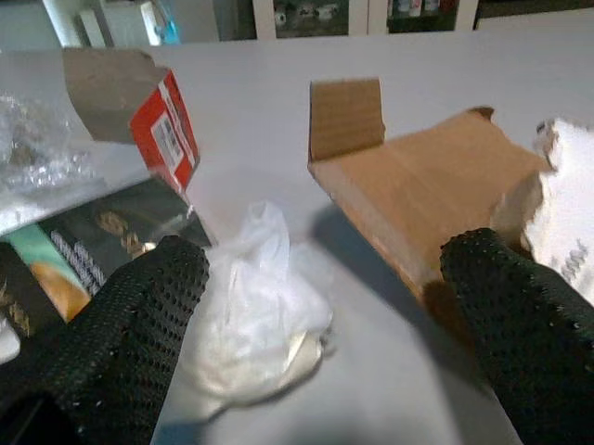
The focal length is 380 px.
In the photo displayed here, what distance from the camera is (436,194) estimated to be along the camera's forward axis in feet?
0.525

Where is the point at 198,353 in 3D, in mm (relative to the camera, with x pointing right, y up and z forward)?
(-27, -37, 103)

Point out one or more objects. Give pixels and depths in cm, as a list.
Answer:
- torn brown cardboard box (427, 195): 15.8 cm
- small white plastic bag (255, 324): 10.4 cm

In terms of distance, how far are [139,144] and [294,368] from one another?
122mm

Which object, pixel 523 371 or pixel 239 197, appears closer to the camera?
pixel 523 371

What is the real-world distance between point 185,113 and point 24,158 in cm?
8.7

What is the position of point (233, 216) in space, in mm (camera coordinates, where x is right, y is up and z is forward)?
(-33, 2, 189)

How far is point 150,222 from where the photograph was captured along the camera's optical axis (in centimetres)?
12.8

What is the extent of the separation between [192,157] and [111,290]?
0.566ft

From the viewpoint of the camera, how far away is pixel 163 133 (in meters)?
0.196

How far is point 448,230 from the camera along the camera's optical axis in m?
0.144

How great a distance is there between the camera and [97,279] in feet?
0.360

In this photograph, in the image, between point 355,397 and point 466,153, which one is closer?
point 355,397

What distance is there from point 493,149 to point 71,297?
0.193 m

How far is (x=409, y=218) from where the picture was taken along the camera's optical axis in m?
0.144

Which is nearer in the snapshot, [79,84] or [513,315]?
[513,315]

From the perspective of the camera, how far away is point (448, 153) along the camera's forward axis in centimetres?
18.4

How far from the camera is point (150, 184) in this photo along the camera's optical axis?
0.140 metres
